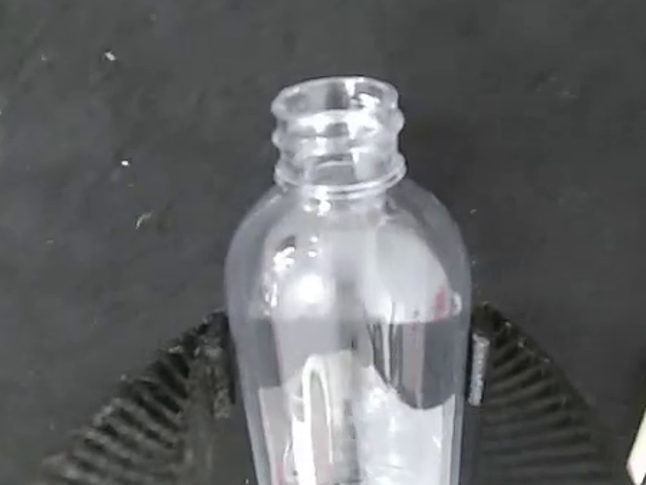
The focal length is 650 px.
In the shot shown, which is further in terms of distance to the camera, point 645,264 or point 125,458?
point 645,264

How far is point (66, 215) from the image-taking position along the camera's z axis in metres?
0.134

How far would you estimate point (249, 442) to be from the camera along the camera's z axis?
0.523 ft

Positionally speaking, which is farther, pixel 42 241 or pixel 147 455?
pixel 42 241

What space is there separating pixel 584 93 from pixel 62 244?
10.8 centimetres

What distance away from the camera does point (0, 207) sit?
5.25 inches

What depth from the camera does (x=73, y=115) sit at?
125 millimetres

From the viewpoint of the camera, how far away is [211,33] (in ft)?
0.387

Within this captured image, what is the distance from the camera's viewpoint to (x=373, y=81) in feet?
0.386

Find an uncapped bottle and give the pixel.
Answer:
[345,198]

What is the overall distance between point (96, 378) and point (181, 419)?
0.193ft

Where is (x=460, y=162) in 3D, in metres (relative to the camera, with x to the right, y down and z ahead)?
(0.027, -0.016, 0.128)

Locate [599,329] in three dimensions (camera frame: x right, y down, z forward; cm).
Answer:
(6.0, 1.9, 14.4)

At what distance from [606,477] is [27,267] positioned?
116 millimetres

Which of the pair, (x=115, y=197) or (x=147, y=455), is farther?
(x=115, y=197)

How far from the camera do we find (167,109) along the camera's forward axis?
0.407 ft

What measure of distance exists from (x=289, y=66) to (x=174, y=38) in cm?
2.1

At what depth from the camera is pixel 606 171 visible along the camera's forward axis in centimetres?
12.8
